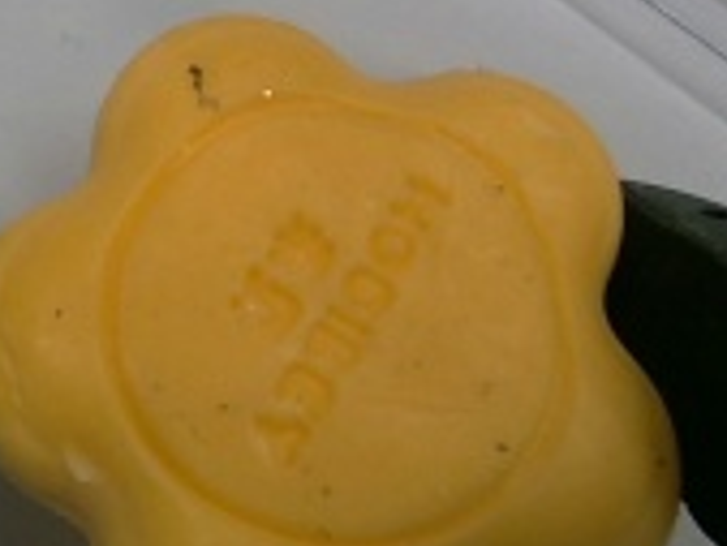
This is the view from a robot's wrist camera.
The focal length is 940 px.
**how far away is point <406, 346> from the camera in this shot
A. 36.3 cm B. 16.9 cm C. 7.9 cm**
C. 7.9 cm

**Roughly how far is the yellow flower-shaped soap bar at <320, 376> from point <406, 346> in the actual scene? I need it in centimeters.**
0.7 cm

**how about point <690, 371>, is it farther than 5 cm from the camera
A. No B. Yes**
B. Yes

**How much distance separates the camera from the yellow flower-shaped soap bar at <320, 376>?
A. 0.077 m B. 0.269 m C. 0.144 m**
A. 0.077 m

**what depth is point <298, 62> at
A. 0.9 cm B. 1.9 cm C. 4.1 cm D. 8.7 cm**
D. 8.7 cm

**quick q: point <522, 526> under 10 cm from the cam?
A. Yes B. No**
A. Yes

